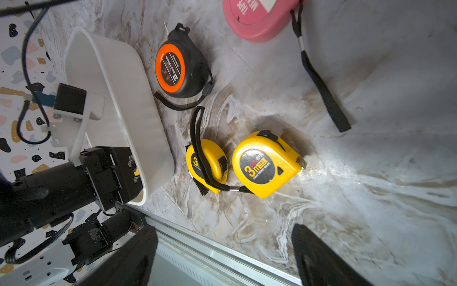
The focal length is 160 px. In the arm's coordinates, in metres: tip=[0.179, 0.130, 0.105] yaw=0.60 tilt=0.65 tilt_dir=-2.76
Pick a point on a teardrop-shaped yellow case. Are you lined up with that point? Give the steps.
Teardrop-shaped yellow case: at (262, 165)
Going straight down, the gripper lands at: (271, 180)
Gap right in the image ~ -0.009 m
Gap up in the image ~ 0.012 m
Image right, in the arm's axes = (cos(yaw), sin(yaw)) = (cos(0.60), sin(0.60)) = (0.825, 0.565)
Image up, in the arm's axes = (-sin(yaw), cos(yaw)) = (-0.565, 0.825)
Move = gap right * image right + gap up * image up = -0.009 * (0.825, 0.565) + 0.012 * (-0.565, 0.825) = (-0.014, 0.005) m
Target = tip + move = (0.179, 0.130) + (-0.014, 0.005) = (0.165, 0.135) m
Length of the move = sqrt((-0.014)**2 + 0.005**2) = 0.015 m
Lined up (within 0.02 m)? 0.015 < 0.02, so yes
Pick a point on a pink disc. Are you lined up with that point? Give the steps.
Pink disc: at (257, 22)
Going straight down, the gripper lands at: (271, 180)
Gap right in the image ~ -0.022 m
Gap up in the image ~ 0.120 m
Image right, in the arm's axes = (cos(yaw), sin(yaw)) = (cos(0.60), sin(0.60)) = (0.825, 0.565)
Image up, in the arm's axes = (-sin(yaw), cos(yaw)) = (-0.565, 0.825)
Move = gap right * image right + gap up * image up = -0.022 * (0.825, 0.565) + 0.120 * (-0.565, 0.825) = (-0.086, 0.087) m
Target = tip + move = (0.179, 0.130) + (-0.086, 0.087) = (0.093, 0.217) m
Length of the move = sqrt((-0.086)**2 + 0.087**2) = 0.122 m
Lined up (within 0.02 m)? 0.122 >= 0.02, so no
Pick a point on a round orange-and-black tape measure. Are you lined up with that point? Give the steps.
Round orange-and-black tape measure: at (178, 69)
Going straight down, the gripper lands at: (271, 180)
Gap right in the image ~ -0.101 m
Gap up in the image ~ 0.091 m
Image right, in the arm's axes = (cos(yaw), sin(yaw)) = (cos(0.60), sin(0.60)) = (0.825, 0.565)
Image up, in the arm's axes = (-sin(yaw), cos(yaw)) = (-0.565, 0.825)
Move = gap right * image right + gap up * image up = -0.101 * (0.825, 0.565) + 0.091 * (-0.565, 0.825) = (-0.135, 0.018) m
Target = tip + move = (0.179, 0.130) + (-0.135, 0.018) = (0.044, 0.148) m
Length of the move = sqrt((-0.135)**2 + 0.018**2) = 0.136 m
Lined up (within 0.02 m)? 0.136 >= 0.02, so no
